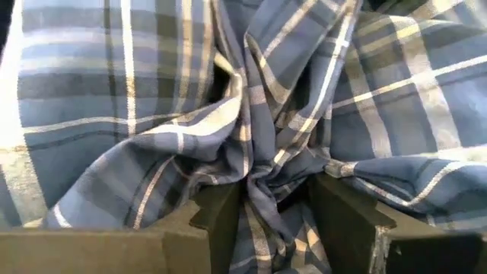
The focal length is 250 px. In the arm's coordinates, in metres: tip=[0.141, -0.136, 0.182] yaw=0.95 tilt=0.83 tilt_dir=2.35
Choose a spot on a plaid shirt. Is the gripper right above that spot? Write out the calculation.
Plaid shirt: pixel (262, 199)
Where the gripper would land: (268, 182)
Offset right in the picture ≈ -0.007 m
Offset up in the picture ≈ -0.012 m
Picture right, in the arm's axes = (cos(yaw), sin(yaw)) = (cos(0.95), sin(0.95)) = (0.582, 0.813)
Picture up, in the arm's axes = (-sin(yaw), cos(yaw)) = (-0.813, 0.582)
Move = offset right · picture right + offset up · picture up = -0.007 · (0.582, 0.813) + (-0.012) · (-0.813, 0.582) = (0.006, -0.013) m
Goal = tip + move = (0.141, -0.136) + (0.006, -0.013) = (0.147, -0.149) m
Distance to move = √(0.006² + (-0.013)²) = 0.014 m
Lined up (within 0.02 m)? 0.014 < 0.02, so yes
